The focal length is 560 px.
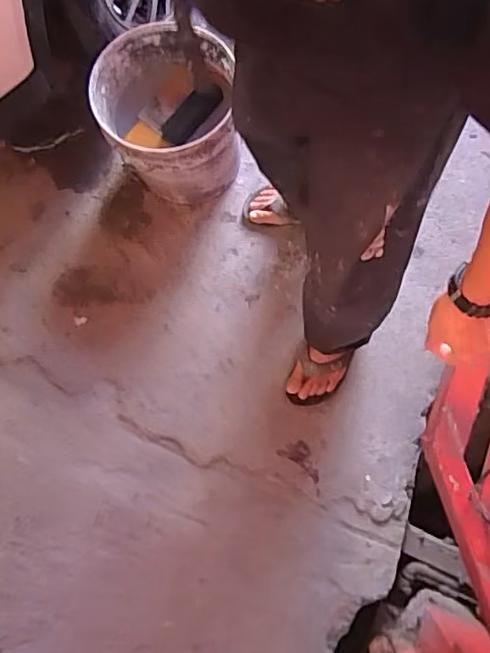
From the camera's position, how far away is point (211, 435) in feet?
4.039

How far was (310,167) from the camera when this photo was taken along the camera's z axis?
70.4 cm

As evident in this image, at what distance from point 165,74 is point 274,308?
57.1 cm

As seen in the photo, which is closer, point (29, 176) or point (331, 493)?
point (331, 493)

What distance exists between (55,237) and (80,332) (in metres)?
0.252

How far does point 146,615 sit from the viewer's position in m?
1.183

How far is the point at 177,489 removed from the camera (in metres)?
1.217

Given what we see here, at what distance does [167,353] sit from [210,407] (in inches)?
6.09

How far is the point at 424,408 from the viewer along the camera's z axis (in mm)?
1215

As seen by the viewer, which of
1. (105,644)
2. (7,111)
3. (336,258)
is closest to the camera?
(336,258)

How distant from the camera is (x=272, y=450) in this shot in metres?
1.218

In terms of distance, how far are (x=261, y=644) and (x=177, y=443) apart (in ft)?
1.318

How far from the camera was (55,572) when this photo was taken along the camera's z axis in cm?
119.8

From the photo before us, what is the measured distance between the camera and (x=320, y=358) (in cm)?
119.6

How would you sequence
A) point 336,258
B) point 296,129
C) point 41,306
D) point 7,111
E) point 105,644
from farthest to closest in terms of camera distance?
1. point 41,306
2. point 105,644
3. point 7,111
4. point 336,258
5. point 296,129

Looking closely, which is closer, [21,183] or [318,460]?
[318,460]

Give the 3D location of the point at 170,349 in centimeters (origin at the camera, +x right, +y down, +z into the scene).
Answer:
(-16.3, 4.5, 128.0)

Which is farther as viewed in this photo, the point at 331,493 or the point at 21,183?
the point at 21,183

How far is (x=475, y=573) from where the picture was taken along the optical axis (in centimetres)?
83.6

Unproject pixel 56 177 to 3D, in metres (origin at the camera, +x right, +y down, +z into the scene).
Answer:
(-0.471, -0.377, 1.395)

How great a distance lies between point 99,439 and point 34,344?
26.0cm

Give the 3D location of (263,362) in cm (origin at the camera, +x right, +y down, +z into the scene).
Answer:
(4.2, 7.5, 125.7)

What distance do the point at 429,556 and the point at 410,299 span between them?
21.83 inches
